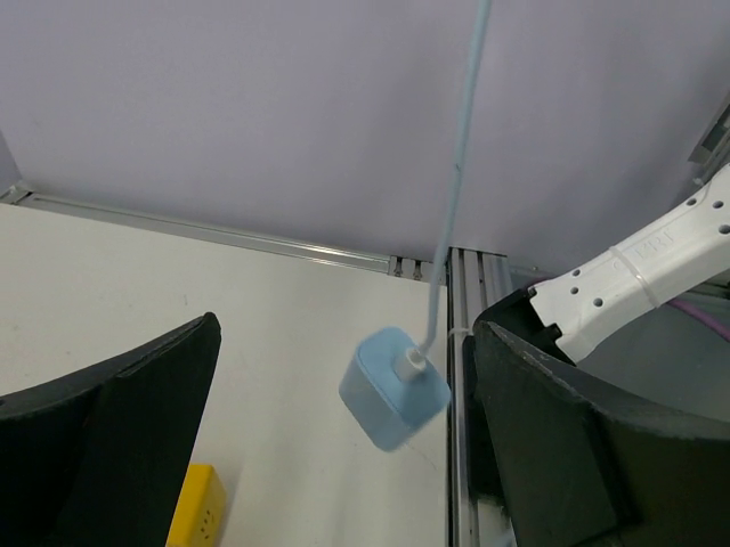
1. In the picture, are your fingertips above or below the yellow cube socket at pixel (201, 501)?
The fingertips appear above the yellow cube socket at pixel (201, 501) in the picture.
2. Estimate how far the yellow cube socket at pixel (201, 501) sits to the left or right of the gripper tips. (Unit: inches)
It comes to 4.6 inches to the left.
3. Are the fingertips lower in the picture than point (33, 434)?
No.
